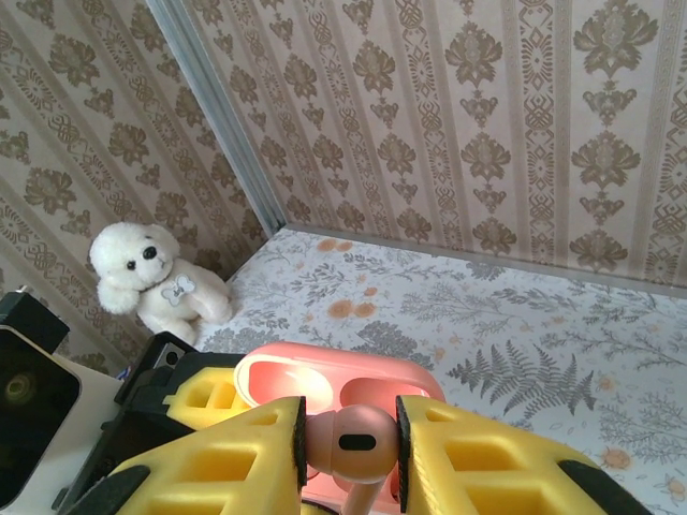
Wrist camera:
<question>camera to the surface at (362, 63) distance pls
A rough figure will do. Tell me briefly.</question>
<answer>Maybe 58 centimetres.</answer>
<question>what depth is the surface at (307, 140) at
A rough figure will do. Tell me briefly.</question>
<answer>Roughly 75 centimetres from the viewpoint.</answer>
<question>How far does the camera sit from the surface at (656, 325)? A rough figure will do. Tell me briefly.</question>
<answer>I'd say 48 centimetres.</answer>
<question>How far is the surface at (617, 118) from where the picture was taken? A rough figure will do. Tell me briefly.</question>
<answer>Its depth is about 45 centimetres.</answer>
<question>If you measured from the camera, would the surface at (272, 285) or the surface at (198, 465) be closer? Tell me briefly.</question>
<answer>The surface at (198, 465) is closest.</answer>
